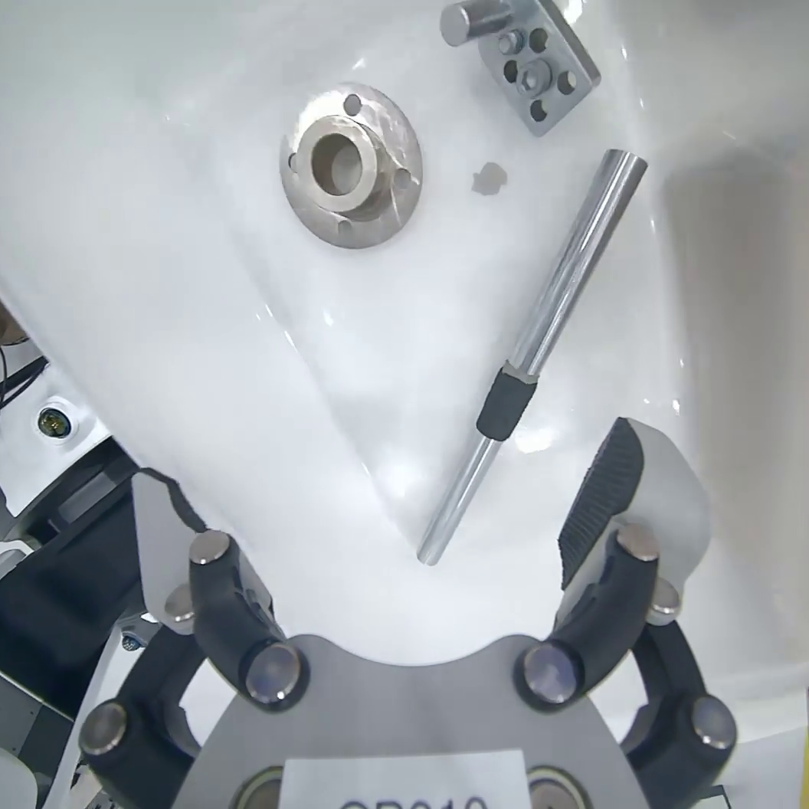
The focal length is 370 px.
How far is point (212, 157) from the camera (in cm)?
14.8
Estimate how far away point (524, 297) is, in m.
0.166
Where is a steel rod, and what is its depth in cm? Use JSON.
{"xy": [548, 336], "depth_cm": 16.0}
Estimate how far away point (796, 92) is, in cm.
12.3
